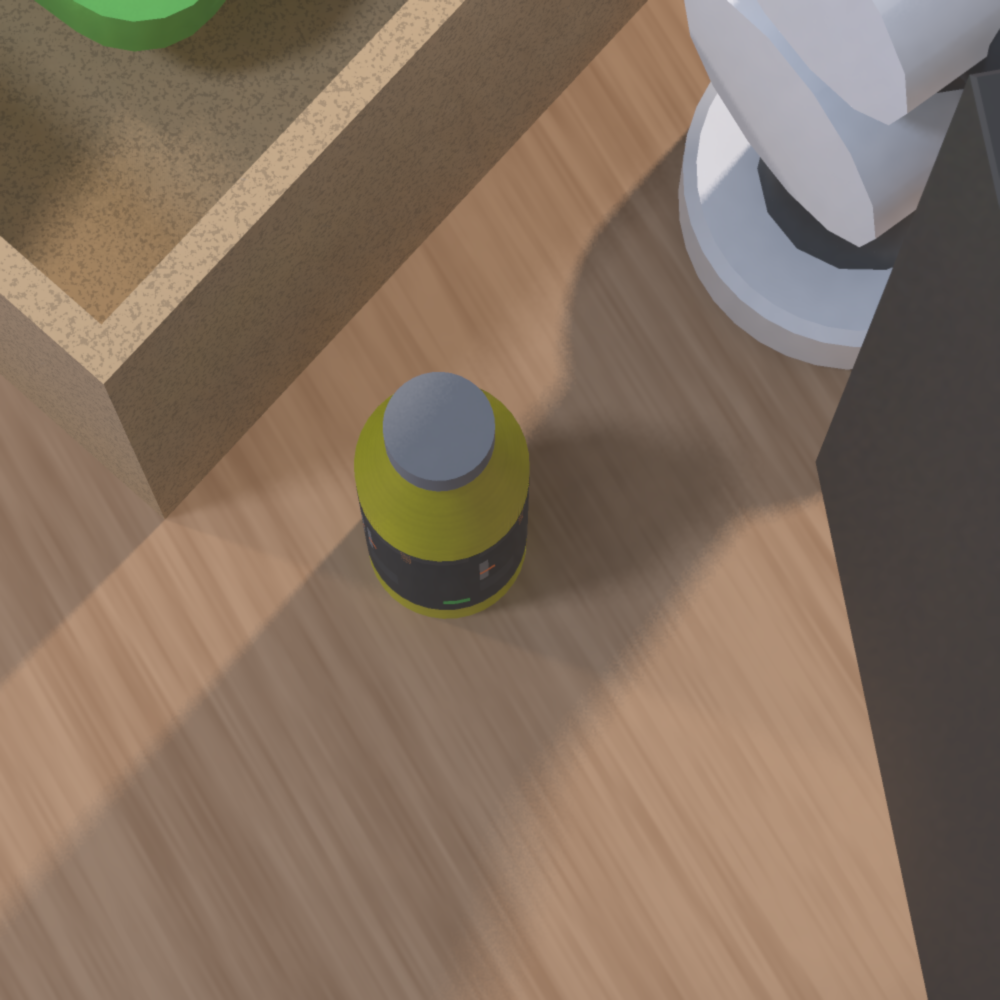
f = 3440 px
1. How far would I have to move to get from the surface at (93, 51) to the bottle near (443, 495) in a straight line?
244 mm.
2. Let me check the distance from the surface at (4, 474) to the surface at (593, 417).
184 mm.
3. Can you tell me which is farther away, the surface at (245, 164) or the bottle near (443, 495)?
The surface at (245, 164).
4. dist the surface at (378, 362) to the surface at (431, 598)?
89 mm.
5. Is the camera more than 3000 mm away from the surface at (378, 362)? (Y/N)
N.
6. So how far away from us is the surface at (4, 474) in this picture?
1070 mm.
